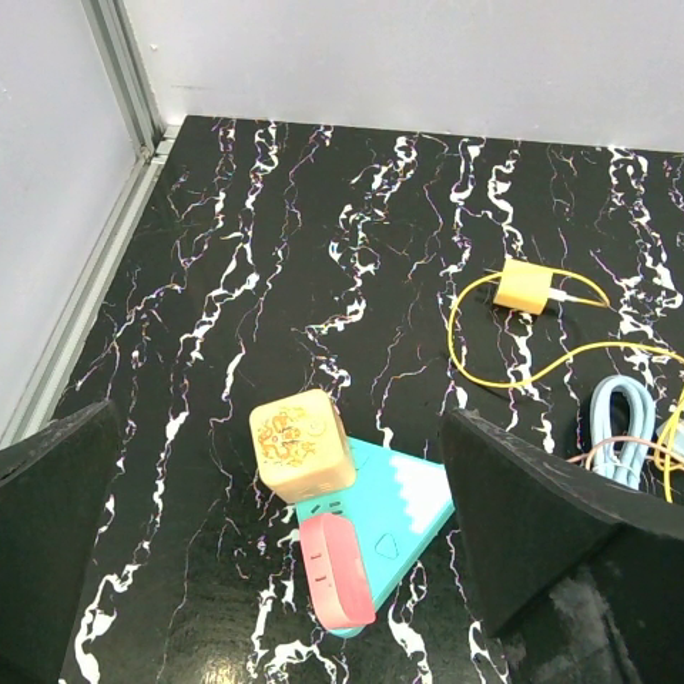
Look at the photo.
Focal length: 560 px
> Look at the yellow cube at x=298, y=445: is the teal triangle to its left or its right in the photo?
right
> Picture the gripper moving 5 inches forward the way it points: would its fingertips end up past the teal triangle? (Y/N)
Y
